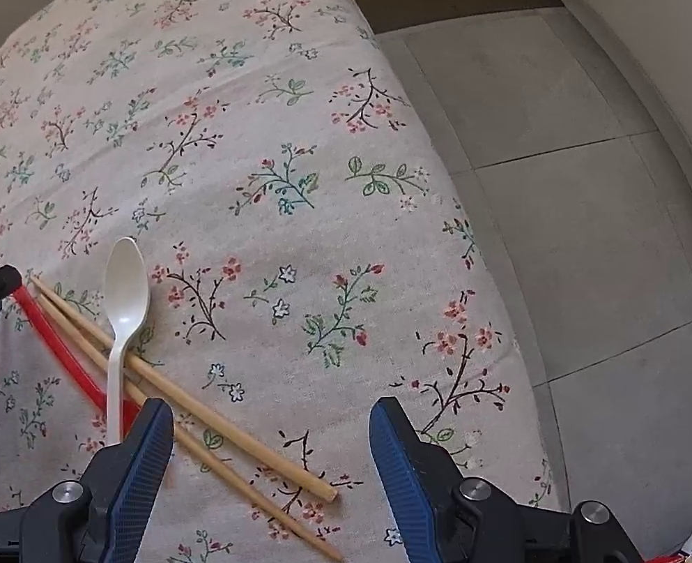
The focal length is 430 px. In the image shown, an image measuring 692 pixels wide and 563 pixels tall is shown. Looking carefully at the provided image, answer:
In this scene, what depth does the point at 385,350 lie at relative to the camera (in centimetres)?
19.8

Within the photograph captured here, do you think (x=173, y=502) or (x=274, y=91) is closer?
(x=173, y=502)

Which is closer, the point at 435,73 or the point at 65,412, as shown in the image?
the point at 65,412

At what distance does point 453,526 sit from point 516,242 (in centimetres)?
51.5

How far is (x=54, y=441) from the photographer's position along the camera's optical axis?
20.2cm

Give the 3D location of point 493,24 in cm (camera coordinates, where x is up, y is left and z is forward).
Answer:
(46.1, -28.8, 64.6)

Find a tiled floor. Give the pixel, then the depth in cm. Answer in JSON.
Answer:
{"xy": [566, 176], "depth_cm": 55.0}

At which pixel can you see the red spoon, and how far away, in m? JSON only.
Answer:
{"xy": [54, 340], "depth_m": 0.216}

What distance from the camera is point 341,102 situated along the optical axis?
0.24 metres

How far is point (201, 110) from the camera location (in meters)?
0.26

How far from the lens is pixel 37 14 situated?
0.34 metres

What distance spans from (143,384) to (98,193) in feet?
0.46

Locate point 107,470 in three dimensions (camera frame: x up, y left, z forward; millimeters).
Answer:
(-42, 51, 76)

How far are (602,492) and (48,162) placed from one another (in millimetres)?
702

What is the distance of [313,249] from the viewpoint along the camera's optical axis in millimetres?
215

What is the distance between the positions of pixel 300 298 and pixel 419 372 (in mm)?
68

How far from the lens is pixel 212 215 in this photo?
228 mm

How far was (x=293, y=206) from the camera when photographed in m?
0.22

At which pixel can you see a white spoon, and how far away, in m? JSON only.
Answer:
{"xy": [125, 316], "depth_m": 0.210}

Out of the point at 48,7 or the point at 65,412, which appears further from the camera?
the point at 48,7
